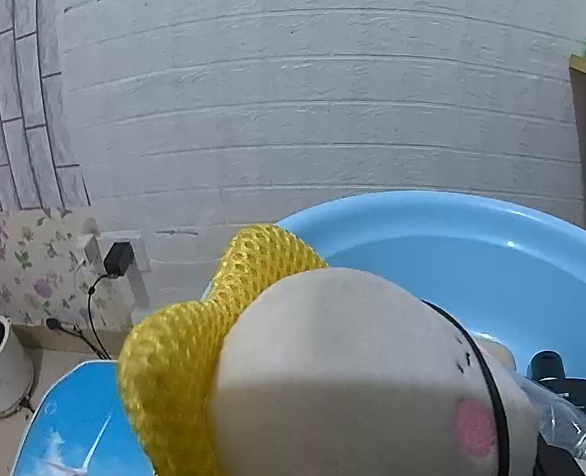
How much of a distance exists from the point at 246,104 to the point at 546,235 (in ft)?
1.751

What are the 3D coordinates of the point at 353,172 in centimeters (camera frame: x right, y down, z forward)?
(10.0, -11.3, 69.2)

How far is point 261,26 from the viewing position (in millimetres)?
583

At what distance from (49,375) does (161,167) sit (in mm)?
697

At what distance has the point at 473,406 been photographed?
0.065 m

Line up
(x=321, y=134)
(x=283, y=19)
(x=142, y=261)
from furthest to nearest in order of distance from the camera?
(x=142, y=261)
(x=321, y=134)
(x=283, y=19)

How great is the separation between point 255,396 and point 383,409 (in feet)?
0.073

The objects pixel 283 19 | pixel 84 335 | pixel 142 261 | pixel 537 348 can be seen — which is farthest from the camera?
pixel 84 335

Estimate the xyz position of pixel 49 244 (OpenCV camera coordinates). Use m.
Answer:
(-0.584, -0.009, 0.855)

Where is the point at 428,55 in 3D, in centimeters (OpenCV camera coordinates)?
(19.3, -29.1, 57.0)

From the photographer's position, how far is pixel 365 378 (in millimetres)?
65

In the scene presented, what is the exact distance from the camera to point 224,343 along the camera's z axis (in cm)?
8.0

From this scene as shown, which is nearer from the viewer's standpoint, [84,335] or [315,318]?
[315,318]

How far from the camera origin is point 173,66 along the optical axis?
62.9 centimetres

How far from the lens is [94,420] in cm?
23.5

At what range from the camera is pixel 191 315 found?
0.263ft

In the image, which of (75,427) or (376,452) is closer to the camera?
(376,452)

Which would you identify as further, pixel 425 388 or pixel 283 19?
pixel 283 19

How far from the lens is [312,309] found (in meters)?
0.077

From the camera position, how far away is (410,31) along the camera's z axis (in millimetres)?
555

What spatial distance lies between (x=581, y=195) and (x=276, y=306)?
78.3cm

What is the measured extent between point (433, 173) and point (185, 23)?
49.0 cm

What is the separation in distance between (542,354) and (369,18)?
53.3 cm
